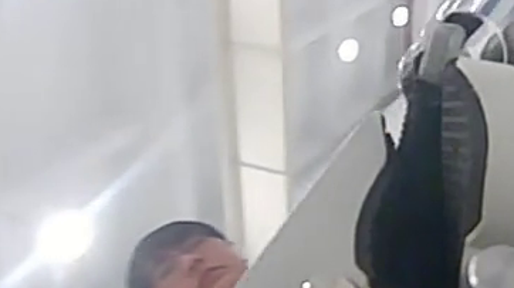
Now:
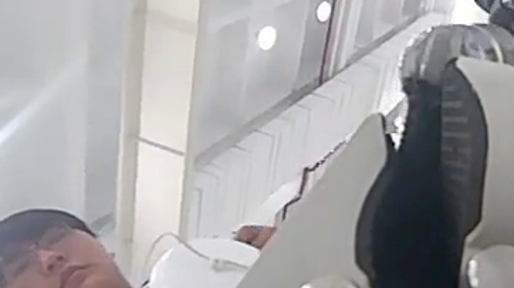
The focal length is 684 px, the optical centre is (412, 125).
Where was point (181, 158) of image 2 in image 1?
[281, 177]
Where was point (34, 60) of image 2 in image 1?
[135, 101]
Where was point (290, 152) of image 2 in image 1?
hidden
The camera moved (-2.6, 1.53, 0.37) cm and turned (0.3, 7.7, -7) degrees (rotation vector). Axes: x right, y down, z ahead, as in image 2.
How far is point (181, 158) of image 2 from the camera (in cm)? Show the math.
In image 1: (281, 177)
Lens distortion: small
With the camera's turn undone = (281, 177) rotated by (-0.3, -7.7, 7) degrees = (177, 160)
Shift in x = 177 - 181 = -4 px, too small to triangulate
Estimated depth ≈ 461.5 cm
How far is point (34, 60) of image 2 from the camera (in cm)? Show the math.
In image 1: (135, 101)
Lens distortion: too large to triangulate
Estimated depth ≈ 393.1 cm
